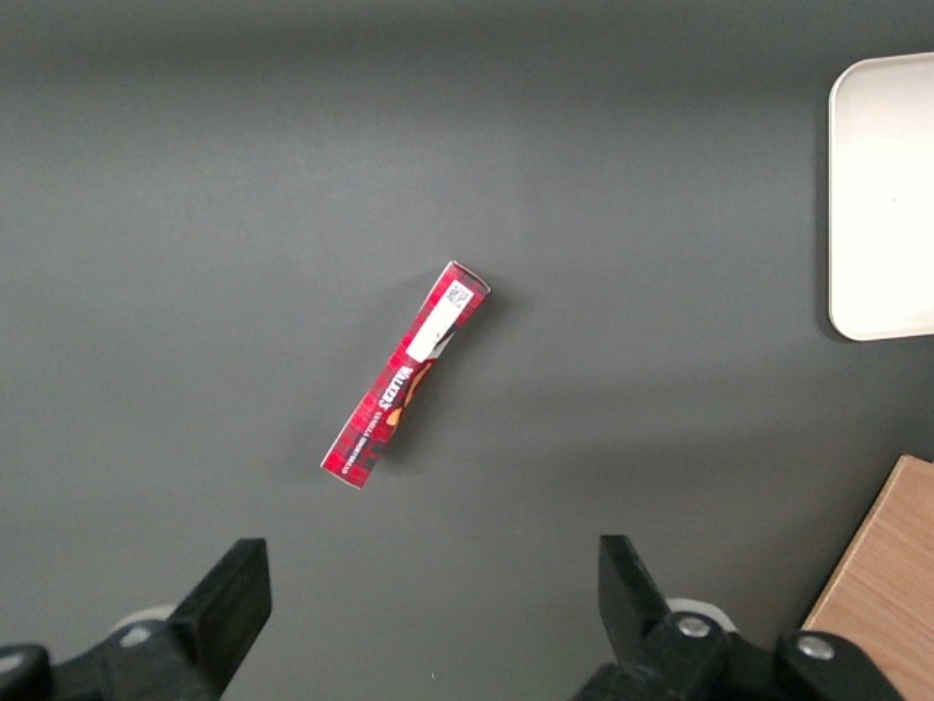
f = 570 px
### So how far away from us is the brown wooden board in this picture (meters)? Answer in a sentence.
The camera is 0.547 metres from the brown wooden board.

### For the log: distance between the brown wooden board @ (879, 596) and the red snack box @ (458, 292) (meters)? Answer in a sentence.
It comes to 0.502 metres.

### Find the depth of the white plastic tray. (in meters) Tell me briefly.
0.525 metres.

